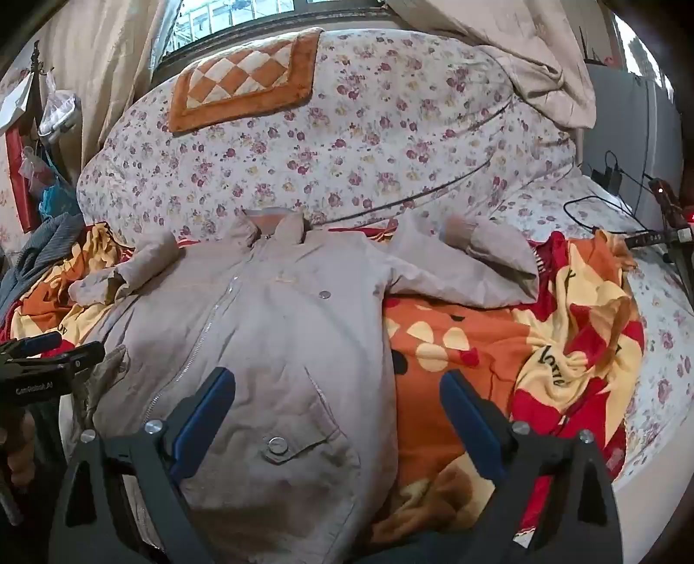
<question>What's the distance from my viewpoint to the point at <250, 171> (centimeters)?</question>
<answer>53.4</answer>
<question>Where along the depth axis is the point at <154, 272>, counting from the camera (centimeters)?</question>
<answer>40.9</answer>
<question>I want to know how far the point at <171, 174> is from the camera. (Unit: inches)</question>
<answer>22.0</answer>
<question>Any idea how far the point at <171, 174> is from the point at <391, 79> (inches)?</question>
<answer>23.5</answer>
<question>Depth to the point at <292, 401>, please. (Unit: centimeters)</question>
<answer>21.6</answer>
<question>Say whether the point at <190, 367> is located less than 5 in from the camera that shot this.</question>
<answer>no</answer>
